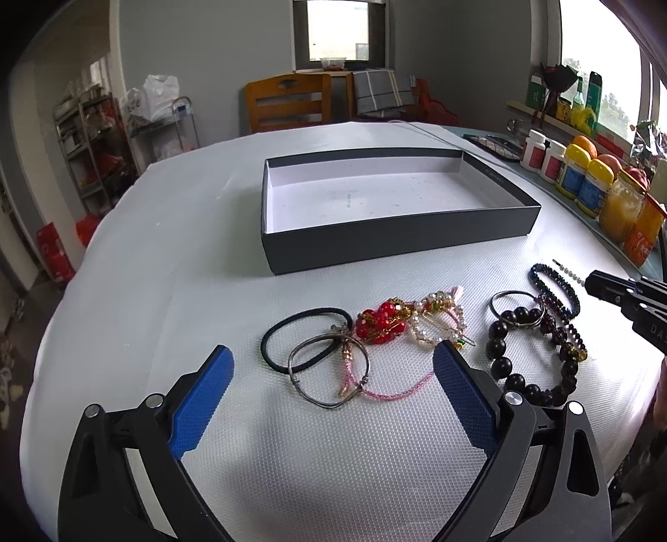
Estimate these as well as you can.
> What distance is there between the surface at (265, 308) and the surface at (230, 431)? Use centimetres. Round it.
9 centimeters.
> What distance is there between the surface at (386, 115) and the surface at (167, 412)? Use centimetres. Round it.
134 centimeters.
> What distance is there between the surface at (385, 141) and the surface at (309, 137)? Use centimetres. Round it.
16 centimeters.
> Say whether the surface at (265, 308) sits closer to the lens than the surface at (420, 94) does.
Yes.
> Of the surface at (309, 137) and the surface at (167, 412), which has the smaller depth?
The surface at (167, 412).
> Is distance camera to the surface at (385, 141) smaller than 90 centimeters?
Yes.
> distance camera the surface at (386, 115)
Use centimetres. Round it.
106 centimeters.
